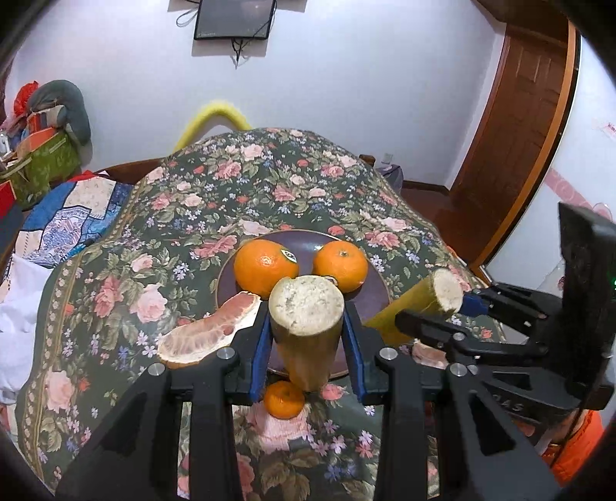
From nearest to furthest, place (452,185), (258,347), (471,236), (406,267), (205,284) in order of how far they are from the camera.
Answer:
(258,347) < (205,284) < (406,267) < (471,236) < (452,185)

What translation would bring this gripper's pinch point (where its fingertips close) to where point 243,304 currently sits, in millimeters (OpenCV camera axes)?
(-59, 16, 76)

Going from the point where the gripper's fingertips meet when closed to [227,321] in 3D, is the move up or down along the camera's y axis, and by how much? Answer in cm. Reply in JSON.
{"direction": "down", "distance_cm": 2.7}

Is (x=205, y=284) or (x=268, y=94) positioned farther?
(x=268, y=94)

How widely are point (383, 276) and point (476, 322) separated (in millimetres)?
176

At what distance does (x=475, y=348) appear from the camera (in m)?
0.096

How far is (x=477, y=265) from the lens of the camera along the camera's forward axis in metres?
1.192

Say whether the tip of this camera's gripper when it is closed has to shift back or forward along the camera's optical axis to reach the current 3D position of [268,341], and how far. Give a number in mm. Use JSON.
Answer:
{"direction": "back", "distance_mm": 32}

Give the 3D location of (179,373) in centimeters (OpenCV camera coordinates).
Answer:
(-4.5, 4.3, 6.5)

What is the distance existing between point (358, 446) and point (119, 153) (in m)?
1.712

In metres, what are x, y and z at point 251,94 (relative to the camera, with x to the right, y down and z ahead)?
(-0.332, -0.889, 1.131)

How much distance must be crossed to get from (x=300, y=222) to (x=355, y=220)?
0.314ft

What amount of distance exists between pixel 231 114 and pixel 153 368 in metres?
1.425

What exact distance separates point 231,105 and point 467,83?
189.9 centimetres

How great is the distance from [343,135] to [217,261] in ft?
4.940

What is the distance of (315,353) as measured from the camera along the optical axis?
0.105 m

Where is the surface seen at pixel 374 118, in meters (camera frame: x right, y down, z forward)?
(0.460, -0.917, 1.447)

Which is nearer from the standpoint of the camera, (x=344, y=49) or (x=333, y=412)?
(x=333, y=412)

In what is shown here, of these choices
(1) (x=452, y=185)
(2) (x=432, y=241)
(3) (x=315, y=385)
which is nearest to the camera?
(3) (x=315, y=385)

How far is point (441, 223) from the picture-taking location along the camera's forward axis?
1.690 m

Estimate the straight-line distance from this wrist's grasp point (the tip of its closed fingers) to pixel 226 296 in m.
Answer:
0.131

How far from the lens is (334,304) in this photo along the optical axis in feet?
0.344

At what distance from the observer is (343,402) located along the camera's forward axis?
0.179 m

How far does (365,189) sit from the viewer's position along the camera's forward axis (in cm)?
53.4

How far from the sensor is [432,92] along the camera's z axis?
4.426 feet

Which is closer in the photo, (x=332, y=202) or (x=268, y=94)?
(x=332, y=202)

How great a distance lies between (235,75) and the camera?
1017mm
